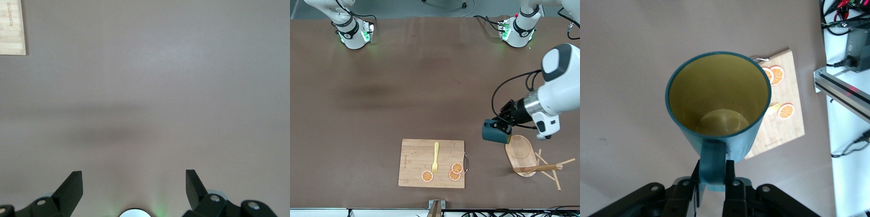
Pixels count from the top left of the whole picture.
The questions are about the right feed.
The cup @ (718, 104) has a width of 0.069 metres.
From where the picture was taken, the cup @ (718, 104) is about 0.195 metres away.
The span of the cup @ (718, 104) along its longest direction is 0.097 metres.
